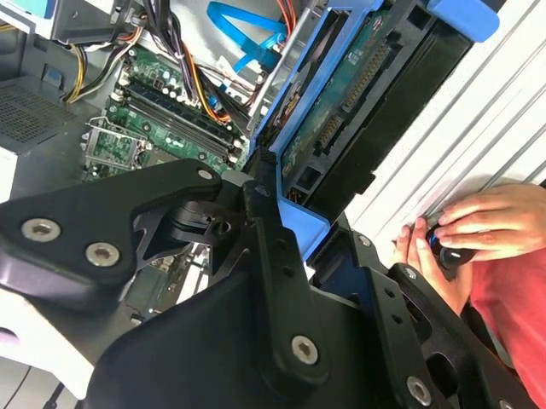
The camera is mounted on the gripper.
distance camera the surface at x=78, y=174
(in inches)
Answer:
17.7 in
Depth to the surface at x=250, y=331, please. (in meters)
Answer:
0.069 m
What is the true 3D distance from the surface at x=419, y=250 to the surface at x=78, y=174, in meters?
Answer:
0.470 m
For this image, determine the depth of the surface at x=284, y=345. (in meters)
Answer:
0.061 m
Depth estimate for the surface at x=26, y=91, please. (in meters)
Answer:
0.366 m
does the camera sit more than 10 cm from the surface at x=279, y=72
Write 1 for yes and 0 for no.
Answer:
1
